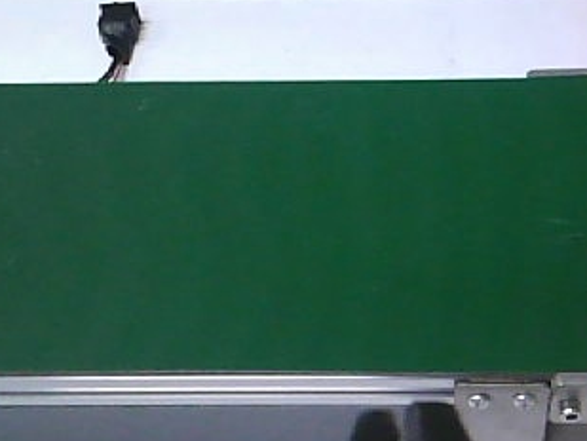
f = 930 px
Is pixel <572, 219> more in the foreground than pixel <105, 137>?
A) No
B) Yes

B

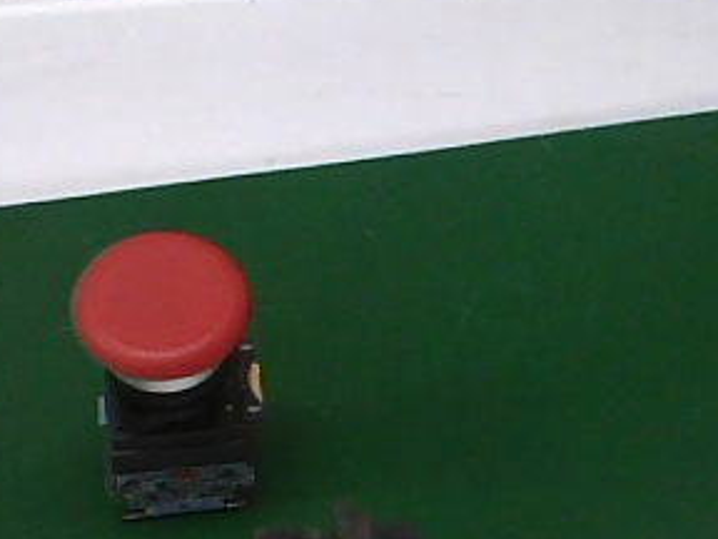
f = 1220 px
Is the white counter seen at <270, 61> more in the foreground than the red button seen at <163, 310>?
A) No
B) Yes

A

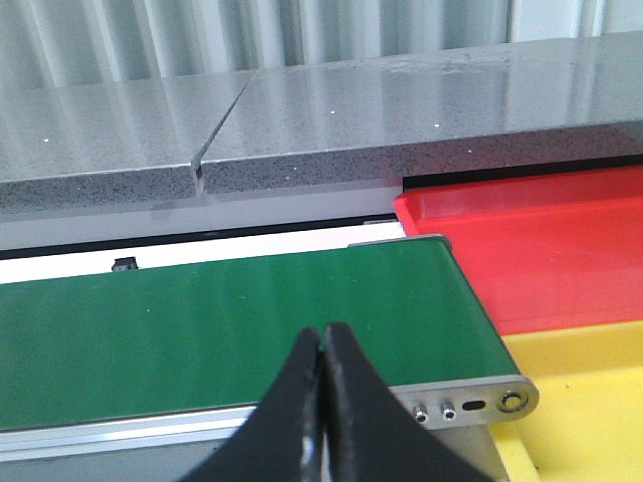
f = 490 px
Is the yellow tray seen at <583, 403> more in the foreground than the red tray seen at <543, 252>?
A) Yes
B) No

A

